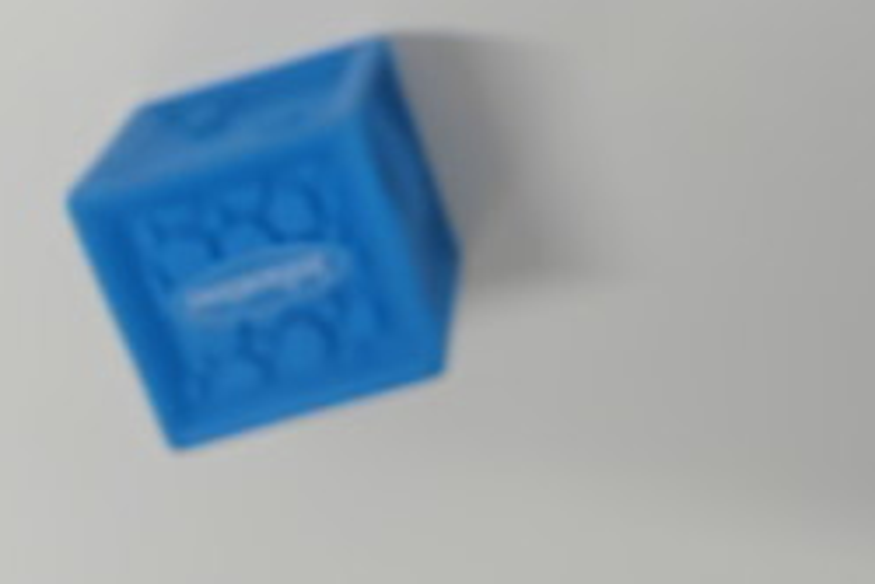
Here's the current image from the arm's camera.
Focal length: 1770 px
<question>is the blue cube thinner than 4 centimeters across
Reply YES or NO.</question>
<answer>NO</answer>
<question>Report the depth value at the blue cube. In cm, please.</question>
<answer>roughly 31.6 centimeters</answer>
